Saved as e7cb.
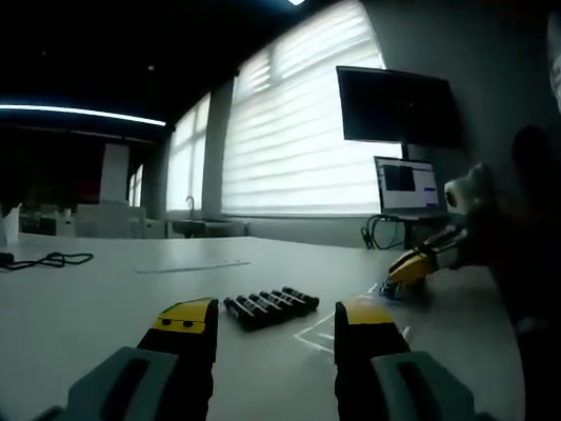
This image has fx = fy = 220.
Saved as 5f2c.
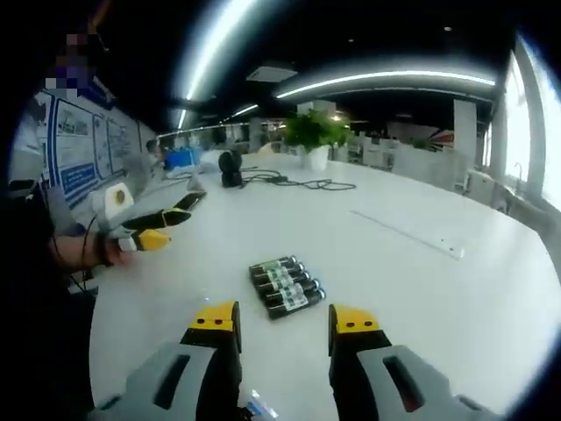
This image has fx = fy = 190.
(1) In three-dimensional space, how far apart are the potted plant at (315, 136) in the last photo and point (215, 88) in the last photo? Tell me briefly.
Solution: Approximately 4.76 meters.
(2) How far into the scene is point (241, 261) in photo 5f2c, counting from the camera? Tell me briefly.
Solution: Somewhere near 0.28 meters.
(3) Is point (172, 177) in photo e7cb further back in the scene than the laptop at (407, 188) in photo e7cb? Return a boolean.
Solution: true
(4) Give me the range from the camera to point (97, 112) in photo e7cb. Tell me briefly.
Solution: It's about 3.26 meters away.
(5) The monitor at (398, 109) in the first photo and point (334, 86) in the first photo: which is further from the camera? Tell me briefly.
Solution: The farther one is point (334, 86) in the first photo.
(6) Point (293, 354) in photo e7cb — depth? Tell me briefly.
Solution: Depth: 0.19 meters.
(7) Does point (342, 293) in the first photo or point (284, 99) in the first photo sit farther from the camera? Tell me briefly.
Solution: Point (284, 99) in the first photo is further.
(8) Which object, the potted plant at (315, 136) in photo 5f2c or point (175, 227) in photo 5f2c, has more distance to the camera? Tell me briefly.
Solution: The potted plant at (315, 136) in photo 5f2c sits farther back.
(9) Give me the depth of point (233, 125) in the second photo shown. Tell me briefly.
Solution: It's 5.39 meters away.
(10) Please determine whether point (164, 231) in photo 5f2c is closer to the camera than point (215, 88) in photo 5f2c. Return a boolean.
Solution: true
